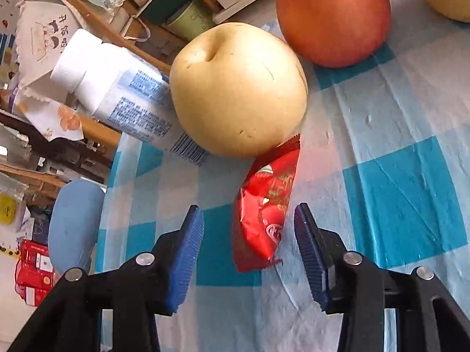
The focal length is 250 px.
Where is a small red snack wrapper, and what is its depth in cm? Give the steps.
Position in the image: (268, 208)
Edges: (236, 197), (288, 207)
Apparent span = √((288 - 236)² + (207 - 197)²) = 53 px
Actual span ≈ 2.7 cm
Distance = focal length × actual span / apparent span = 250 × 2.7 / 53 = 12.7 cm
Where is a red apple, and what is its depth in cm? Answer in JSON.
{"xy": [333, 7], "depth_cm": 11.1}
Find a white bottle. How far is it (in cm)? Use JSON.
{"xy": [121, 93], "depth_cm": 13.9}
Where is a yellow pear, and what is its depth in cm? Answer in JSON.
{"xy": [239, 89], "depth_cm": 11.9}
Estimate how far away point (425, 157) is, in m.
0.102
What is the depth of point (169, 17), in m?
1.186
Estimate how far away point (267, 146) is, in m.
0.143
